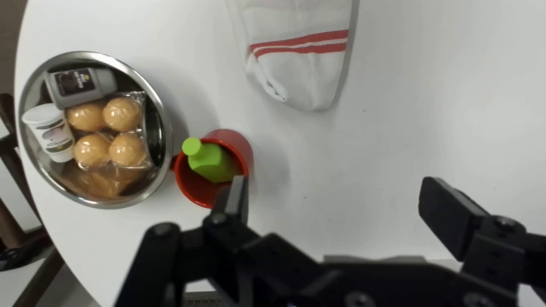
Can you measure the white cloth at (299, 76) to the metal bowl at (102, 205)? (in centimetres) 30.1 centimetres
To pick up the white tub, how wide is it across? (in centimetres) 4.3 centimetres
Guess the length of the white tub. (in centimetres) 7.8 centimetres
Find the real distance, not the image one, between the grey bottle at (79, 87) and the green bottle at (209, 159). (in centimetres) 19.6 centimetres
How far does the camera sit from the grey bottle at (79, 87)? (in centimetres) 39.9 centimetres
